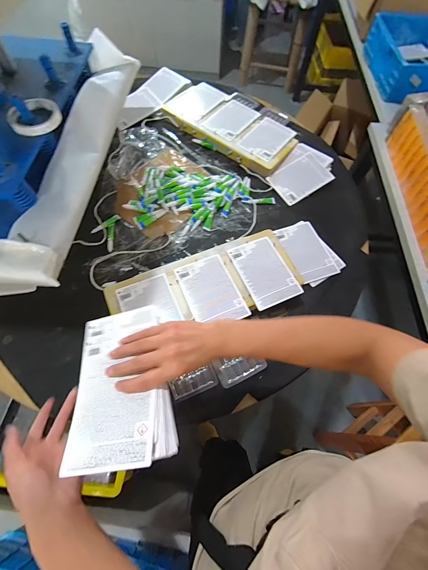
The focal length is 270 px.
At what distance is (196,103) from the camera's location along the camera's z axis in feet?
2.934

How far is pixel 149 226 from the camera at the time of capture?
2.348 ft

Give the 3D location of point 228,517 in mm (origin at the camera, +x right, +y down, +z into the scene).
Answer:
(20, 333, 393)

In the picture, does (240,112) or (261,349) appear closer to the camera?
(261,349)

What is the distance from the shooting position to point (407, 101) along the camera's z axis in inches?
33.16

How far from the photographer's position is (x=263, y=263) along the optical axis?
0.646 metres

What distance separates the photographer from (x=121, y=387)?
346 mm

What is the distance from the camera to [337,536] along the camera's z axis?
8.66 inches

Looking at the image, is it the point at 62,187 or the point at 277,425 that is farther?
the point at 277,425

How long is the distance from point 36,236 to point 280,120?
2.755 feet

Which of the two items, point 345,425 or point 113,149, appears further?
point 345,425

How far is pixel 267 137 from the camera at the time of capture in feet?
2.773

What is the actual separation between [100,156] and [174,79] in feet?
1.751

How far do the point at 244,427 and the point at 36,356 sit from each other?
0.925m

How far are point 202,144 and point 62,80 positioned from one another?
1.298ft

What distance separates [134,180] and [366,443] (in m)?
1.059

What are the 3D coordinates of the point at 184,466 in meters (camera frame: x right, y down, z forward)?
(-0.113, 0.704, 1.060)

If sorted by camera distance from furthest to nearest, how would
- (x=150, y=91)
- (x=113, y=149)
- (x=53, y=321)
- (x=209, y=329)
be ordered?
(x=150, y=91), (x=113, y=149), (x=53, y=321), (x=209, y=329)

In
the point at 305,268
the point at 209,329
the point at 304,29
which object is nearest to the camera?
the point at 209,329

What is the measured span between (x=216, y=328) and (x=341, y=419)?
1.179 metres

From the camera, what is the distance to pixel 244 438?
1181mm

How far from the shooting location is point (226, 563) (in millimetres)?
352

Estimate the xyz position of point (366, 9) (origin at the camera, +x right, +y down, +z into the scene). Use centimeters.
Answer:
(62.8, -113.8, 113.1)
